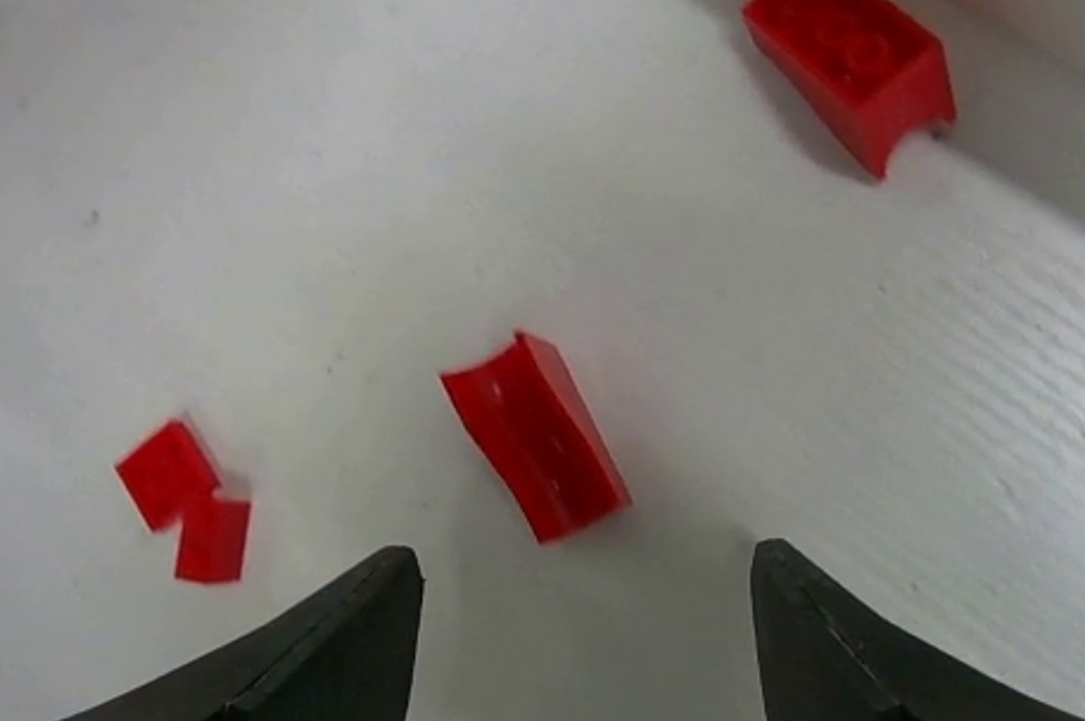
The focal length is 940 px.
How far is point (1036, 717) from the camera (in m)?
0.08
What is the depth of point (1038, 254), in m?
0.15
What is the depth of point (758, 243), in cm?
15.8
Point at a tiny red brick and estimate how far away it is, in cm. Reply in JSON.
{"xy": [167, 473], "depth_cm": 17.8}
